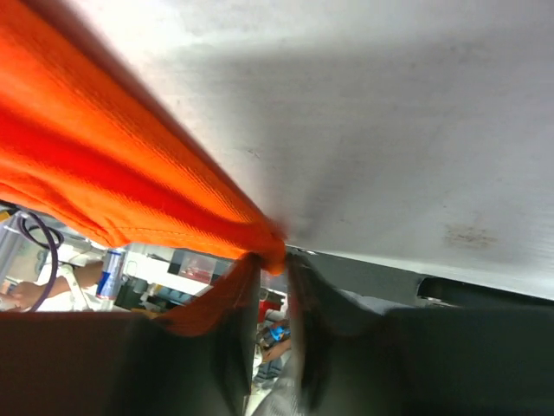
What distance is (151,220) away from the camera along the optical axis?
0.391 feet

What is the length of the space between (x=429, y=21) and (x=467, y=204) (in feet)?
0.141

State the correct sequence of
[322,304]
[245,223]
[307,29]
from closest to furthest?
[307,29], [322,304], [245,223]

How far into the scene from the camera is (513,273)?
0.320ft

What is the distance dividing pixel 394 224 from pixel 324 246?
0.171 feet

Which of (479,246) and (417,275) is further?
(417,275)

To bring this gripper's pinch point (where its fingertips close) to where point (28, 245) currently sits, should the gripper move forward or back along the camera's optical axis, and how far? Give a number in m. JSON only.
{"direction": "forward", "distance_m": 0.635}

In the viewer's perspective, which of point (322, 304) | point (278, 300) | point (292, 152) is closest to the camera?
point (292, 152)

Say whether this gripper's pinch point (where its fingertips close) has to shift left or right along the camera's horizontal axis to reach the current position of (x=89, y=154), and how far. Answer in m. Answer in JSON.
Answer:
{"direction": "left", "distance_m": 0.046}

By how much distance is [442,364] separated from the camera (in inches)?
1.19

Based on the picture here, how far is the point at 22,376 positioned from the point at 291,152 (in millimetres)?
47

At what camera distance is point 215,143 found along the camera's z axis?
0.066 metres

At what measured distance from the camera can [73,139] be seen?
0.080 metres

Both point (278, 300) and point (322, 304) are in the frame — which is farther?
point (278, 300)

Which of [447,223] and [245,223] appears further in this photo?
[245,223]

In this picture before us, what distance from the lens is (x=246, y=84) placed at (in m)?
0.045

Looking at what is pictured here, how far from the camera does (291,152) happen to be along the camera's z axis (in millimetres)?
61

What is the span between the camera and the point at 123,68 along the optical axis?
0.163ft

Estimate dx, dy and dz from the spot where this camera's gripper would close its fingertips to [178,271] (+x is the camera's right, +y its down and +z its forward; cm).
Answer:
(-21.6, 12.8, 62.2)

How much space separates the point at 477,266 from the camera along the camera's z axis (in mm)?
102

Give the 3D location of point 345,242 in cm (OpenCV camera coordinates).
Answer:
(2.4, 1.2, 11.8)

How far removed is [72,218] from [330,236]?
11.4cm

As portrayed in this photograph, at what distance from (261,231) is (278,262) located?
27mm

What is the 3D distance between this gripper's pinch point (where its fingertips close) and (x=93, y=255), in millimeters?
1441

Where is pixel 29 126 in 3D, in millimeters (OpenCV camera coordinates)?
(-58, -19, 79)

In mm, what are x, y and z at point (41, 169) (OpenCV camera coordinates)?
(-68, -11, 97)
